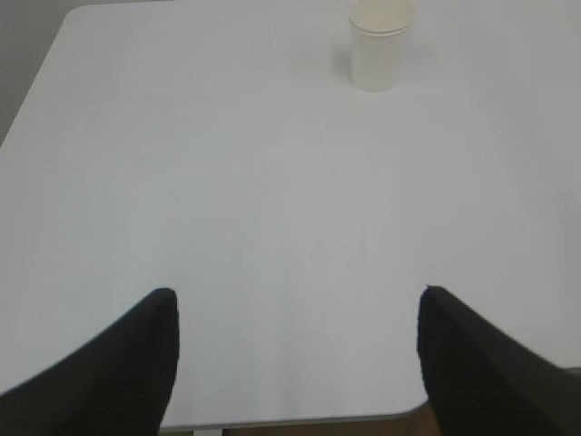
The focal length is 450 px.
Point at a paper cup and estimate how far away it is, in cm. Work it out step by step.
Position in the image: (379, 47)
Edges: (351, 46), (405, 46)
Size in the image = 405 - 351 = 54 px
Physical size ≈ 5.8 cm
Depth = focal length · physical size / size in the image = 450 · 5.8 / 54 = 48.3 cm
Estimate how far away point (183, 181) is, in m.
0.453
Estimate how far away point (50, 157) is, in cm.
48.1
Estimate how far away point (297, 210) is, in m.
0.425
